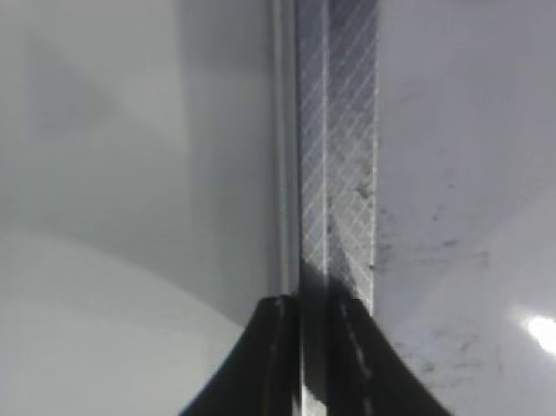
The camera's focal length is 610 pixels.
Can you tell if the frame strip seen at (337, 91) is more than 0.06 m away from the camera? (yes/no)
yes
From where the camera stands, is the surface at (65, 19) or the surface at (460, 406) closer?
Should be the surface at (65, 19).
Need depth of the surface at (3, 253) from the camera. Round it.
About 0.11 m.
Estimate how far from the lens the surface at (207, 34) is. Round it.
It's roughly 0.10 m from the lens.
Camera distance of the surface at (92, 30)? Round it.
The surface at (92, 30) sits about 0.10 m away.
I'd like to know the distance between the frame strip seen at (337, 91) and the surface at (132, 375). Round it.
Around 0.07 m.
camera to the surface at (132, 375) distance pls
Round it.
About 0.12 m.
